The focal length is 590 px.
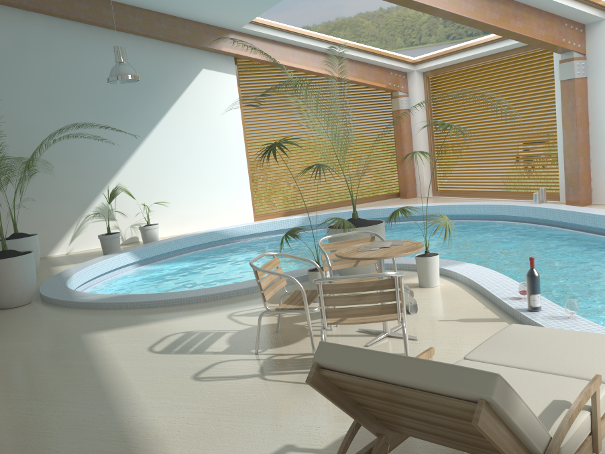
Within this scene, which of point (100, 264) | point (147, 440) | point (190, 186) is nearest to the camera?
point (147, 440)

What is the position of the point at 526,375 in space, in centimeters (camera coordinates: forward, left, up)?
(273, -102, -68)

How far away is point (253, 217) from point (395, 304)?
9.69 m

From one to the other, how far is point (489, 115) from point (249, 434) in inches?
442

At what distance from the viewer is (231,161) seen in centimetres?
1311

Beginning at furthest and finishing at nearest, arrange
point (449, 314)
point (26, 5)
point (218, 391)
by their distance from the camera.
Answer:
point (26, 5)
point (449, 314)
point (218, 391)

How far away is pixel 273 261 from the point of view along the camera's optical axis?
501 centimetres

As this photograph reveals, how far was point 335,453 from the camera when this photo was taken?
3060 mm

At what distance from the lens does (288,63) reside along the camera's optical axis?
13199 mm

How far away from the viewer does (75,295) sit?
7.32 meters

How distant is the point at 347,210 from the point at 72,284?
6327 mm

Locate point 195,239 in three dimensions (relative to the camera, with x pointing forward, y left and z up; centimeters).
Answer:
(1189, 215, -26)

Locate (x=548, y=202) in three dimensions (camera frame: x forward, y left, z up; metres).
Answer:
(11.39, -4.66, 0.46)

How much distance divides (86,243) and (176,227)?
1866 millimetres

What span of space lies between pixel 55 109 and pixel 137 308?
21.2 feet

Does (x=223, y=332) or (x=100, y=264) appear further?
(x=100, y=264)

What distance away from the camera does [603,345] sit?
9.74 feet

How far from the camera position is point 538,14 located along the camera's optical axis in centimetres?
968

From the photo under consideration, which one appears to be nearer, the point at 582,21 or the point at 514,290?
the point at 514,290

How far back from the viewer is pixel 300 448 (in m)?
3.15

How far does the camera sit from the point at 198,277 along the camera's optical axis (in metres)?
9.26

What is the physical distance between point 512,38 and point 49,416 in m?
8.90

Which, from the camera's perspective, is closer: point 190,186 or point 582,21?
point 582,21
